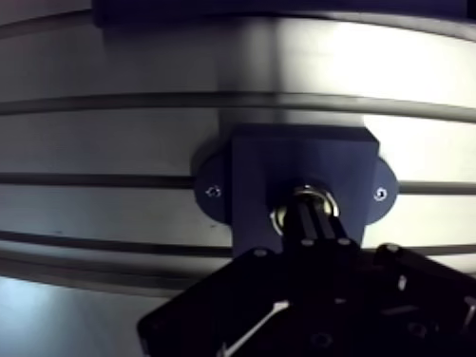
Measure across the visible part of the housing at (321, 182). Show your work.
Actual size ≈ 11.6 cm
Opposite edges: (195, 194), (395, 175)
Apparent size = √((395 - 195)² + (194 - 175)²) = 201 px
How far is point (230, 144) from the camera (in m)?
0.182
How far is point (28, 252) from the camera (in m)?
0.245
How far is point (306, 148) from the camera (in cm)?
17.7
